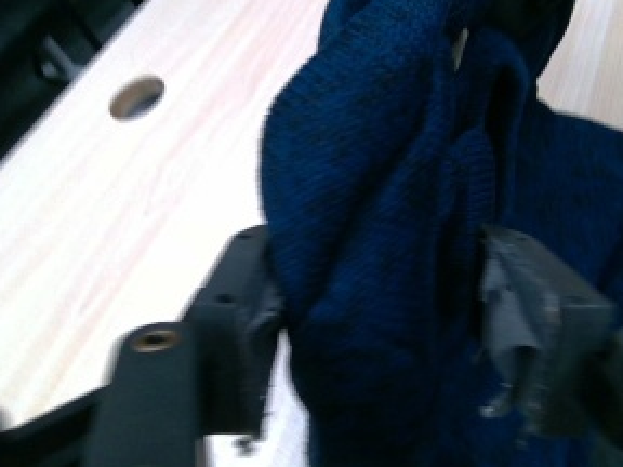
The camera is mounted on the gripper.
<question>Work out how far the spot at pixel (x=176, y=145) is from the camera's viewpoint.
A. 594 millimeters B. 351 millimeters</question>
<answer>B</answer>
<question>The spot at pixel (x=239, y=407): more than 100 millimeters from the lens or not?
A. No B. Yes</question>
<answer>A</answer>
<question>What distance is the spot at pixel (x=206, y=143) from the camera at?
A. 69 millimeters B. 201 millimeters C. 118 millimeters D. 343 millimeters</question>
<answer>D</answer>
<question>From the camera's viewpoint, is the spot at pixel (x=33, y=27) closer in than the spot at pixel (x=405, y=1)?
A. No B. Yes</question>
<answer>A</answer>
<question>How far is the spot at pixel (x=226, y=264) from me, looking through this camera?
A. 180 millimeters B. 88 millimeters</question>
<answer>B</answer>
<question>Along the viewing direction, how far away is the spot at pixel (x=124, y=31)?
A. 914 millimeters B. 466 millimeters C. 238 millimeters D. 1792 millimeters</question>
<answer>B</answer>
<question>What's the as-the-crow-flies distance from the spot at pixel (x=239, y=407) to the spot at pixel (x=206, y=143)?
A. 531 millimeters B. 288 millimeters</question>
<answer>B</answer>
